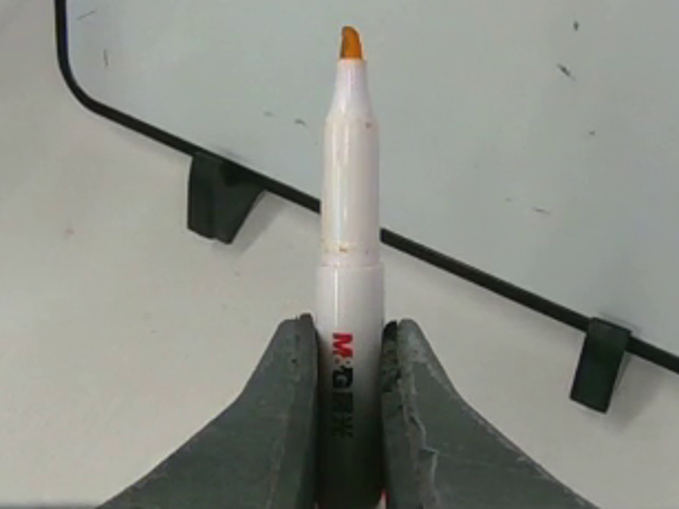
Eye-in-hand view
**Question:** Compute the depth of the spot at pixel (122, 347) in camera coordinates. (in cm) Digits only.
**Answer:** 36.3

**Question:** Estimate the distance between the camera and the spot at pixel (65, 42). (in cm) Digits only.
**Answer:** 38.3

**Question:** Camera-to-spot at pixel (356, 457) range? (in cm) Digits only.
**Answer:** 9.7

